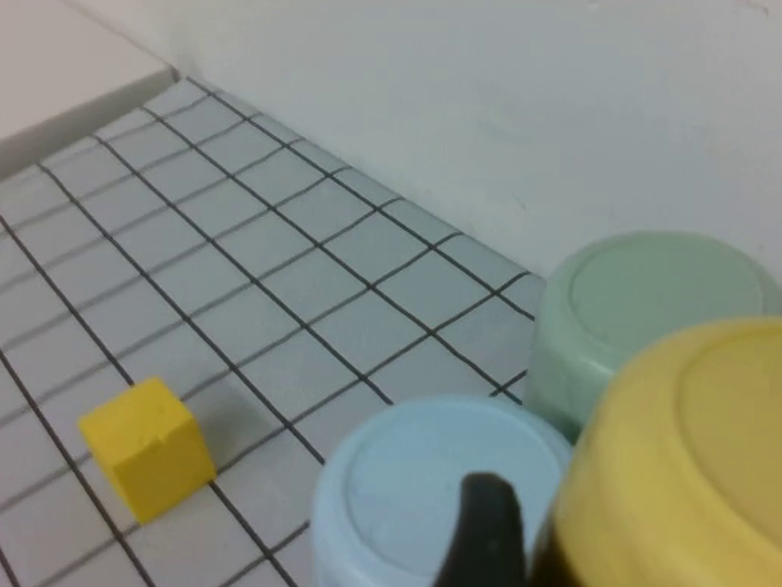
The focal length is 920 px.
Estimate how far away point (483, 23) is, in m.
0.404
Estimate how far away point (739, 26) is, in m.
0.305
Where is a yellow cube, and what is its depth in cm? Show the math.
Position in the image: (142, 436)
Opposite edges: (119, 396), (181, 499)
Apparent span = sqrt((181 - 119)^2 + (499 - 396)^2) = 120 px
Actual span: about 5.0 cm
Depth = focal length * actual span / apparent span = 920 * 5.0 / 120 = 38.3 cm
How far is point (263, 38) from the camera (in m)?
0.575
